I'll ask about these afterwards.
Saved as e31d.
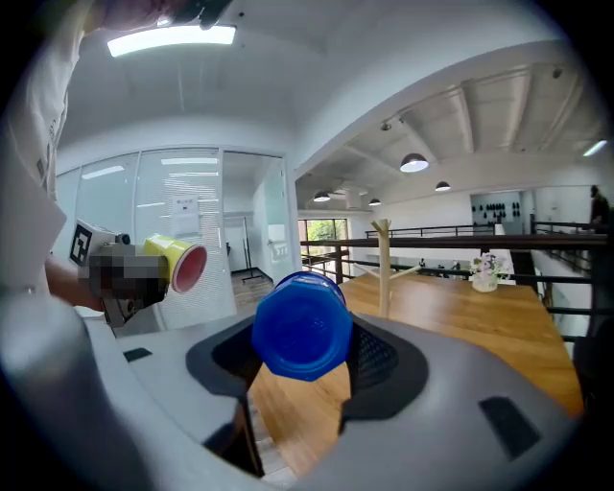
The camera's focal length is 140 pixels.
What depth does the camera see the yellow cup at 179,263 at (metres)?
0.14

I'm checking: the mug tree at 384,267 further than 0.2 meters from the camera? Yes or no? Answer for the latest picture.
yes

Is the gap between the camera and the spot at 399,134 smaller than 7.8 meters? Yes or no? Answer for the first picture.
yes

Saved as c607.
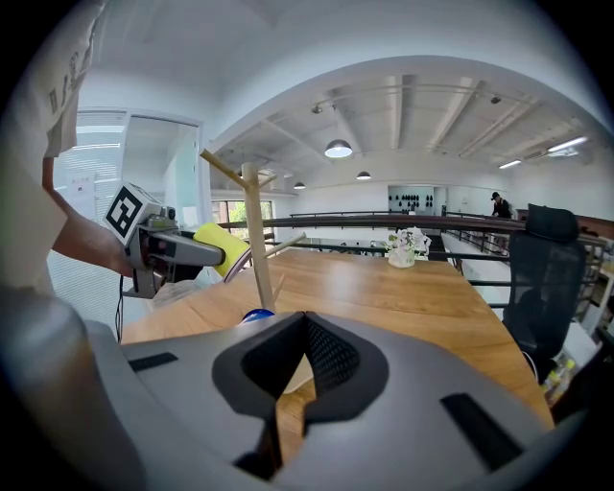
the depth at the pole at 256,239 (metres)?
0.19

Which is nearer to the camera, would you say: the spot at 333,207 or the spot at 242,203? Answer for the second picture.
spot at 242,203

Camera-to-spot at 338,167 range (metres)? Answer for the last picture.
6.58

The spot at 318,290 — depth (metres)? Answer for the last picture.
0.51

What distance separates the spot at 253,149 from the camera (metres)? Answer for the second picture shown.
4.50

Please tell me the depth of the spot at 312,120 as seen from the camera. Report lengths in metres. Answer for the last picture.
3.44

